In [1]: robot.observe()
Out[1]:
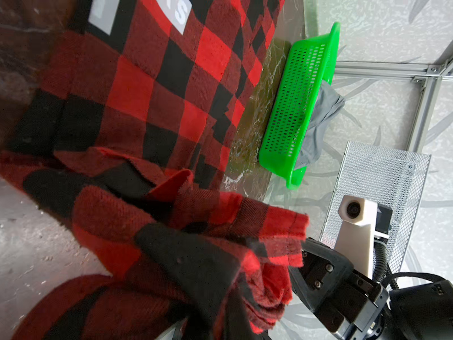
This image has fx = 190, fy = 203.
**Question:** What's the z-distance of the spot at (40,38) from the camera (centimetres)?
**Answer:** 10.7 centimeters.

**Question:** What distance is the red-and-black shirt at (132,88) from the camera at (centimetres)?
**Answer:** 14.8 centimeters.

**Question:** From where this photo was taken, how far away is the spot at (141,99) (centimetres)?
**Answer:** 15.8 centimeters.

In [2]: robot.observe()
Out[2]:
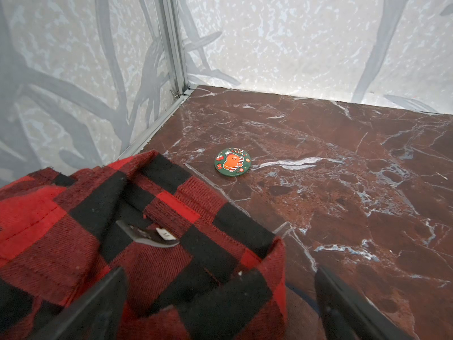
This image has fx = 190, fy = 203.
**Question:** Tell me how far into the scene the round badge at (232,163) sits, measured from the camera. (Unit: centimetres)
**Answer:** 25.2 centimeters.

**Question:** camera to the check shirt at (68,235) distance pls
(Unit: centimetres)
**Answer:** 10.9 centimeters.

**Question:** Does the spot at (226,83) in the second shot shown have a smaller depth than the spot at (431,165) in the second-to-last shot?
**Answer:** Yes.

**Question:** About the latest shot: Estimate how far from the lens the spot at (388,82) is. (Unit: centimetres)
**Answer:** 36.1 centimeters.

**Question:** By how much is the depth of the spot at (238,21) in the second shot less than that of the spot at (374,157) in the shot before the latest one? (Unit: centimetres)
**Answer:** 18.8 centimeters.

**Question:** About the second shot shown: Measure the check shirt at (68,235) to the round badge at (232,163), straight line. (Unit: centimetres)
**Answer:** 18.0 centimeters.

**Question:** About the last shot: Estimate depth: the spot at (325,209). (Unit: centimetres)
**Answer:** 21.4 centimeters.

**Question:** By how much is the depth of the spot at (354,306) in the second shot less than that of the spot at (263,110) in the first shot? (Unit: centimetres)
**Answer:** 38.0 centimeters.

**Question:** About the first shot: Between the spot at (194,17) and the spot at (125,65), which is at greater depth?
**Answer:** The spot at (194,17).

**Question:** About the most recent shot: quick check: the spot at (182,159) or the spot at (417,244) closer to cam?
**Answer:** The spot at (417,244).

